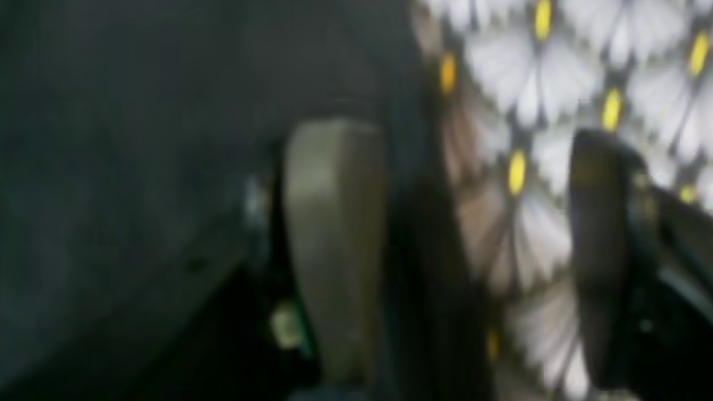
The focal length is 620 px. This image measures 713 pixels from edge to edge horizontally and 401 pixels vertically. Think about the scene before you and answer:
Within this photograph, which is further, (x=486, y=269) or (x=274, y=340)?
(x=486, y=269)

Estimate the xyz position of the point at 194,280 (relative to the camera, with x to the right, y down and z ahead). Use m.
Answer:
(-0.020, 0.010, 0.082)

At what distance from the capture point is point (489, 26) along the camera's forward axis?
0.149 m

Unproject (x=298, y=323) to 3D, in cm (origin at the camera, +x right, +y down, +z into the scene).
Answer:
(-0.7, 1.7, 8.9)

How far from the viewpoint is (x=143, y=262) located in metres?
0.139

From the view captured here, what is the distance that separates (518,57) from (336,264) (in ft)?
0.282

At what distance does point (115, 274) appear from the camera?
0.139 metres

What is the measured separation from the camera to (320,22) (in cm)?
15.3

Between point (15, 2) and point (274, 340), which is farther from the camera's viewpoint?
point (15, 2)

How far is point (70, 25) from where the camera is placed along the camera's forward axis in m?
0.150

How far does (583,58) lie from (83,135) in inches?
4.49

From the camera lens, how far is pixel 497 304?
0.446ft

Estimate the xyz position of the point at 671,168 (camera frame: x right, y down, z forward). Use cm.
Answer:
(7.5, -0.8, 13.8)

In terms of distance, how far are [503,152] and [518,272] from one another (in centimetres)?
2.8

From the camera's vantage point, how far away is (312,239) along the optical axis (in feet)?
0.281

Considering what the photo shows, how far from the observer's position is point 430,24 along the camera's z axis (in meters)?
0.150

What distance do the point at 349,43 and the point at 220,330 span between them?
0.300 feet

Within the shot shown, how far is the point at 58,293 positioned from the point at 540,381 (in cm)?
10.3

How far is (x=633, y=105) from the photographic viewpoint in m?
0.142

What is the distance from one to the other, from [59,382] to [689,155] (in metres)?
0.133

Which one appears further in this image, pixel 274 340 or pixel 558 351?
pixel 558 351
